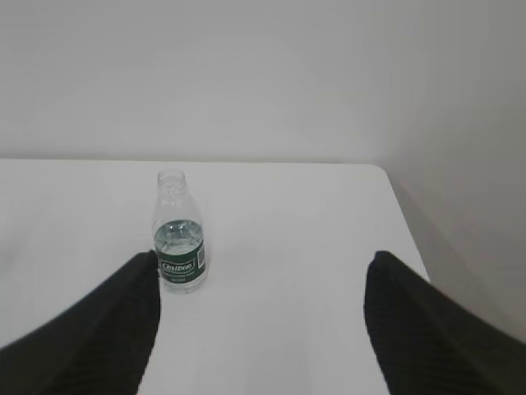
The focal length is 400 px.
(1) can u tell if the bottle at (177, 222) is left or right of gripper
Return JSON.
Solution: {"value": "left"}
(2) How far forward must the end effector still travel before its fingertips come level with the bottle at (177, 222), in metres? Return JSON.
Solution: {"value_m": 0.291}
